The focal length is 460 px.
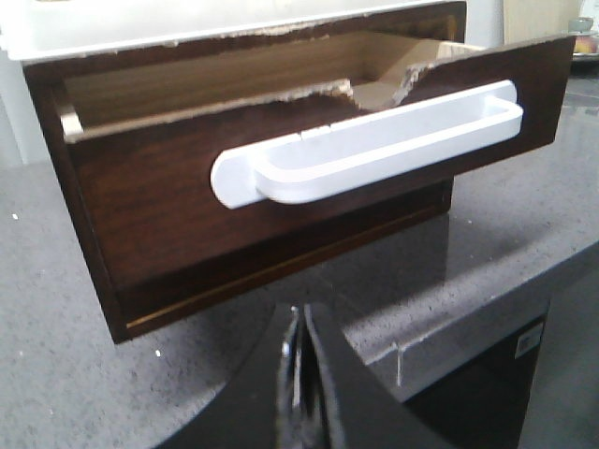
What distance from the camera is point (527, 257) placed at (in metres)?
0.42

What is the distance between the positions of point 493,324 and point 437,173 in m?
0.17

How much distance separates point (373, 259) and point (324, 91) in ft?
0.74

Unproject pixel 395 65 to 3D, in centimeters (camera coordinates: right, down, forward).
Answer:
(9.9, -14.6, 48.1)

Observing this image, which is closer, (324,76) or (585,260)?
(585,260)

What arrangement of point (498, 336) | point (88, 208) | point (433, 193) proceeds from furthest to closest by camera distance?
point (433, 193), point (498, 336), point (88, 208)

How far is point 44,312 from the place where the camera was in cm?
40.2

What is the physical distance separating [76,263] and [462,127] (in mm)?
395

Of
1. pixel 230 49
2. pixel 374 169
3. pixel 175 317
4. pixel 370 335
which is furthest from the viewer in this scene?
pixel 175 317

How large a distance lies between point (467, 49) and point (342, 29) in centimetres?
11.3

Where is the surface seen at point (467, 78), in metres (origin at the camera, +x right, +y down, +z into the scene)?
(0.104, -0.080, 0.290)

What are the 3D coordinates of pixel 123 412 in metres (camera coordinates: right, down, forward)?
(-0.115, 0.135, 0.303)

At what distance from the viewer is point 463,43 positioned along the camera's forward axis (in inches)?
16.74

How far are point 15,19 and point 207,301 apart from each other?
0.778 ft

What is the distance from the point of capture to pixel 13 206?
607 mm

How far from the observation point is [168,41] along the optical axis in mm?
303

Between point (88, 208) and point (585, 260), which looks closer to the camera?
point (88, 208)

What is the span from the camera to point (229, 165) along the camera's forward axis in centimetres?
22.6

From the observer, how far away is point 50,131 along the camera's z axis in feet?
0.91

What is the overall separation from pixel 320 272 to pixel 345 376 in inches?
13.48

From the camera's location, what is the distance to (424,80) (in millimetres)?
274

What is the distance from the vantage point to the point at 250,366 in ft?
0.27

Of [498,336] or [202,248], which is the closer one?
[202,248]
